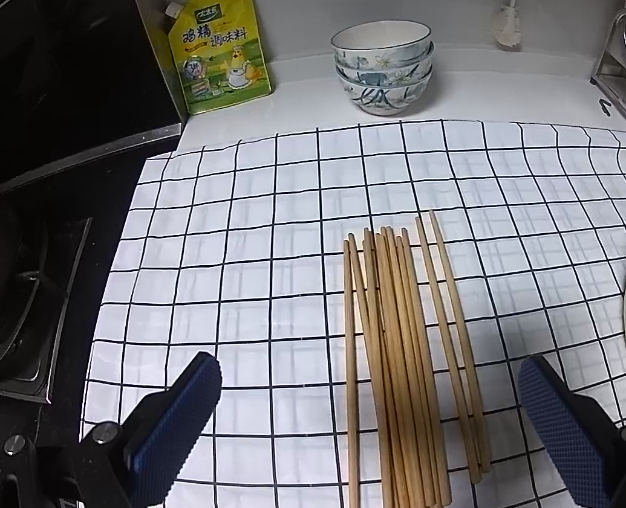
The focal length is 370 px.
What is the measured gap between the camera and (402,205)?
13.90 inches

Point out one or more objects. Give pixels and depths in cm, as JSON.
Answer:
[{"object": "black-and-white checked cloth", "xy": [262, 234], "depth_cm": 35.7}, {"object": "white worktop", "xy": [522, 95], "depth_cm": 44.1}, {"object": "yellow seasoning pouch", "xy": [219, 49], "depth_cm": 44.3}]

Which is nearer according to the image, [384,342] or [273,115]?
[384,342]

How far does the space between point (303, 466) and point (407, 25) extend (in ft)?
1.576

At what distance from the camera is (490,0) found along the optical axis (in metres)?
0.386

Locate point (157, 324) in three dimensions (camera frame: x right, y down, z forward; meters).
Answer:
(-0.145, 0.064, 0.318)

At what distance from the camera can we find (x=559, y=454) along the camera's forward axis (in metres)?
0.067

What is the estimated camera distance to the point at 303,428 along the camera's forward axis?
0.255 metres

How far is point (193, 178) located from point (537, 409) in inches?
15.88

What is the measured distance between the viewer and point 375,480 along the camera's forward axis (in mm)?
225

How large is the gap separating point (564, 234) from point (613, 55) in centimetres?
38.6

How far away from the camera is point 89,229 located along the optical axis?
41.0cm

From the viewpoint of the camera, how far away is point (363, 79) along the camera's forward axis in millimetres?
377

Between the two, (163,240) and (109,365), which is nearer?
(109,365)

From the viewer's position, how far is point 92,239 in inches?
15.71

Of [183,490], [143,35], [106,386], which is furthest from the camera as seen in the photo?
[143,35]

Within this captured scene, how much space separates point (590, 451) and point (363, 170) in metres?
0.353

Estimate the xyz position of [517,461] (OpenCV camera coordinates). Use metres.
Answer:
(0.144, 0.156, 0.211)
